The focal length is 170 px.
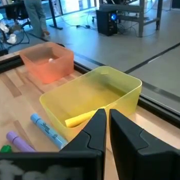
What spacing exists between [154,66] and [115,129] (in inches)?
89.04

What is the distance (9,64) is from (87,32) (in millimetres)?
3353

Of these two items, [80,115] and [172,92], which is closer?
[80,115]

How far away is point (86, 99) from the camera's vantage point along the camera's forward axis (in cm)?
41.3

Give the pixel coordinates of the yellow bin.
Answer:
(123, 90)

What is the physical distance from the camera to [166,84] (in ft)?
5.983

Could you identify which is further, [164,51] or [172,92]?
[164,51]

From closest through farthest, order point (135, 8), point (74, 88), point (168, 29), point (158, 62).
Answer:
point (74, 88) → point (158, 62) → point (135, 8) → point (168, 29)

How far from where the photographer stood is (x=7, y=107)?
0.432 meters

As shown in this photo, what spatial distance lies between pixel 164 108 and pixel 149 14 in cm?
371.7

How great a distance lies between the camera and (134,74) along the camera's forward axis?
2.054 meters

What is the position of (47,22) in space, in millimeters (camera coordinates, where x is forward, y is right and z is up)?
(4761, -1213, 1930)

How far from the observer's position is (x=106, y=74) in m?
0.417

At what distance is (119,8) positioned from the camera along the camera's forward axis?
10.286 feet

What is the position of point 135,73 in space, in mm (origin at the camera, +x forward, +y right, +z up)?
(2089, 571, 209)

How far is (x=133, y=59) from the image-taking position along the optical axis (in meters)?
2.400

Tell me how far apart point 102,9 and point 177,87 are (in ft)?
7.529

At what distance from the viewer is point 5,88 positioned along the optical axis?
0.517 m
